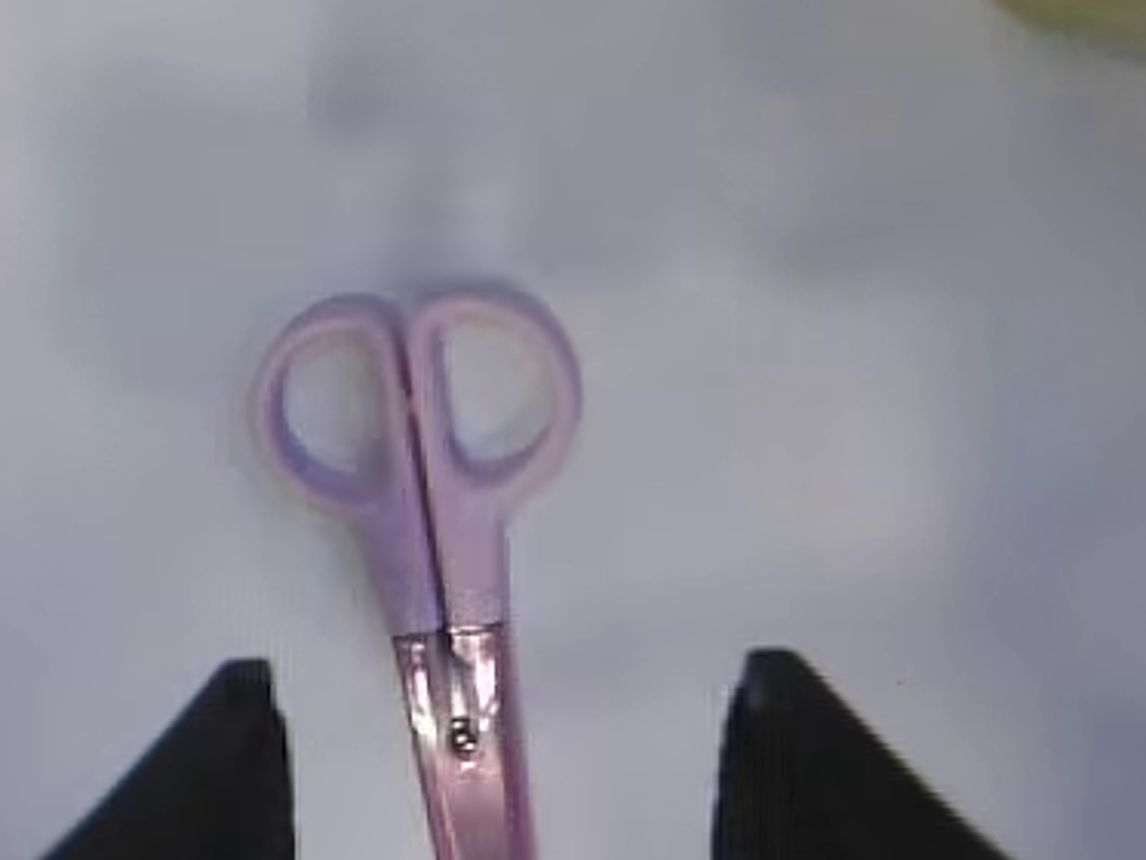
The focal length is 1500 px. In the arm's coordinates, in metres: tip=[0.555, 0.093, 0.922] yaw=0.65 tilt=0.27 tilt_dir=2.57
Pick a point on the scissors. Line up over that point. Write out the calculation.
Scissors: at (434, 563)
Going straight down, the gripper lands at: (558, 404)
Error right in the image ≈ -0.021 m
Error up in the image ≈ -0.027 m
Image right, in the arm's axes = (cos(yaw), sin(yaw)) = (cos(0.65), sin(0.65)) = (0.796, 0.605)
Image up, in the arm's axes = (-sin(yaw), cos(yaw)) = (-0.605, 0.796)
Move = error right × image right + error up × image up = -0.021 × (0.796, 0.605) + (-0.027) × (-0.605, 0.796) = (0.000, -0.034) m
Target = tip + move = (0.555, 0.093) + (0.000, -0.034) = (0.555, 0.059) m
Distance to move = √(0.000² + (-0.034)²) = 0.034 m
Lined up already (within 0.02 m)? 0.034 ≥ 0.02, so no
